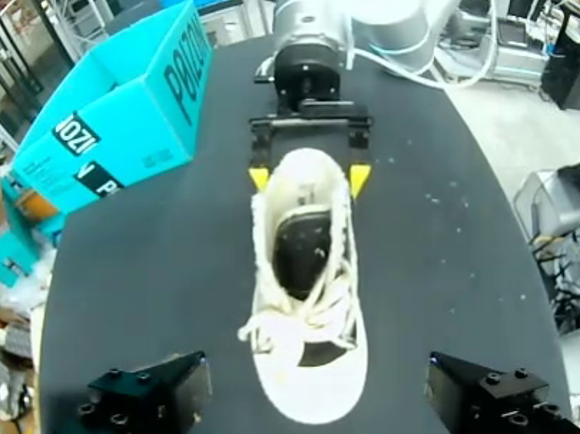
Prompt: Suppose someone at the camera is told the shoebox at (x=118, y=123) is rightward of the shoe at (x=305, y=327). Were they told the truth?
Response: no

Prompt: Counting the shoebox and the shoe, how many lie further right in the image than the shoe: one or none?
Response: none

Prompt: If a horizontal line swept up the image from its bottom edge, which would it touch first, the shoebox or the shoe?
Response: the shoe

